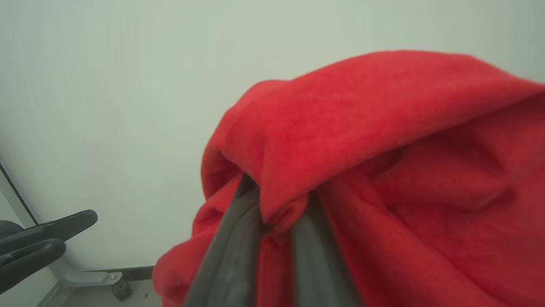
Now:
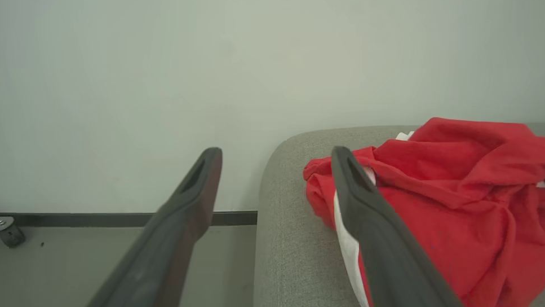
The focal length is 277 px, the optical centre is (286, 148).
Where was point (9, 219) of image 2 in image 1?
[119, 274]
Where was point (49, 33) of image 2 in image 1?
[158, 115]
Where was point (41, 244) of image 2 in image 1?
[145, 295]
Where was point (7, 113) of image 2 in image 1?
[123, 182]
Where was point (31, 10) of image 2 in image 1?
[145, 100]
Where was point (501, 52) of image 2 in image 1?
out of view
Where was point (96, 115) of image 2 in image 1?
[193, 175]
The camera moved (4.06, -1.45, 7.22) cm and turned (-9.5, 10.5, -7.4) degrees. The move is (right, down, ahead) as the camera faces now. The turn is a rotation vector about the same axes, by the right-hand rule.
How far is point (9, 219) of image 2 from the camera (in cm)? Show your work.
Match in image 1: (119, 274)
Lens distortion: too large to triangulate
Depth ~ 72.5 cm
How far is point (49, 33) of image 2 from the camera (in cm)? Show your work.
Match in image 1: (158, 115)
Lens distortion: too large to triangulate
Depth ~ 49.4 cm
